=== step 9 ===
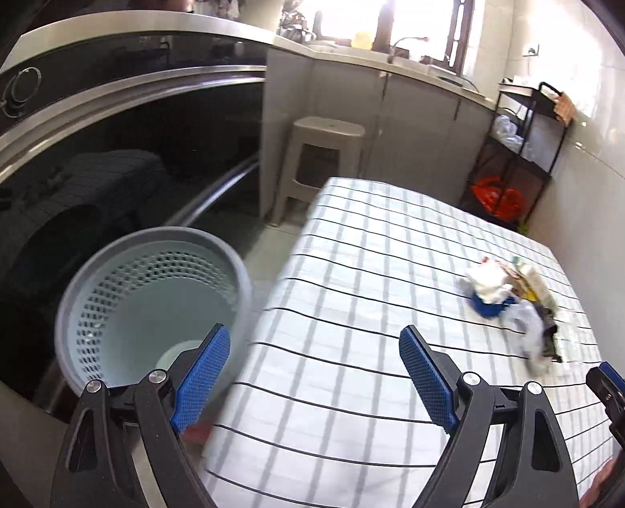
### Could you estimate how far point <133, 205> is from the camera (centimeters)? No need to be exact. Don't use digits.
Thirty-three centimetres.

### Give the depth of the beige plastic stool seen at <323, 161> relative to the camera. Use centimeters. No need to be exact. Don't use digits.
Eighty-eight centimetres.

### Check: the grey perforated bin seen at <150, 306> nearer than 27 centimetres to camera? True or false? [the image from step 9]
False.

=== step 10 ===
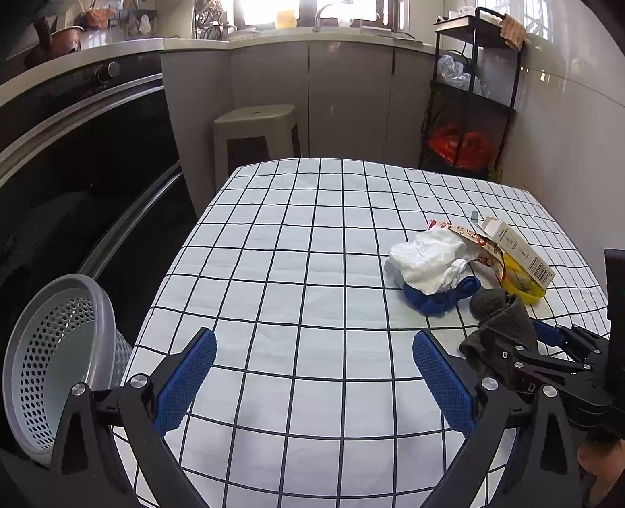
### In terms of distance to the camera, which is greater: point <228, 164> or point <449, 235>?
Point <228, 164>.

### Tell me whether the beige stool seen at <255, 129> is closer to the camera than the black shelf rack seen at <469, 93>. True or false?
False.

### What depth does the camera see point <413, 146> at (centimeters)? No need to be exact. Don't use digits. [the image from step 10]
Ninety-nine centimetres.

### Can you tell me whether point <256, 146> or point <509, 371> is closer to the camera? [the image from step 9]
Point <509, 371>.

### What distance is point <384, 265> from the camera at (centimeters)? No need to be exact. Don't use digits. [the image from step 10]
Twenty-five centimetres.

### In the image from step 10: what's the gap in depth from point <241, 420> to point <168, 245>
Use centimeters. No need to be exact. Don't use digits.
Fifty centimetres.

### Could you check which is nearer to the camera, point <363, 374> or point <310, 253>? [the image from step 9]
Point <363, 374>.

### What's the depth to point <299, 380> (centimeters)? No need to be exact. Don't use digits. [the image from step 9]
Twenty centimetres.

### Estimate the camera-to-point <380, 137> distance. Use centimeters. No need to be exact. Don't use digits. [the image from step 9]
One hundred five centimetres.

